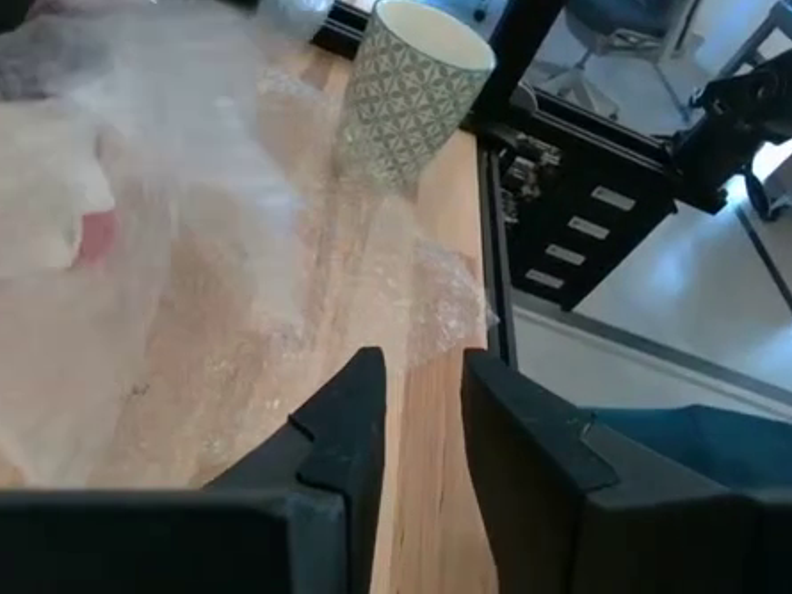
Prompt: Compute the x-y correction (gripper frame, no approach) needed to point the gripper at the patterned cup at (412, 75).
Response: Move 1.1 cm to the right and 5.2 cm up.

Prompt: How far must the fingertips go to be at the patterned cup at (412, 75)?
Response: 26.8 cm from the fingertips.

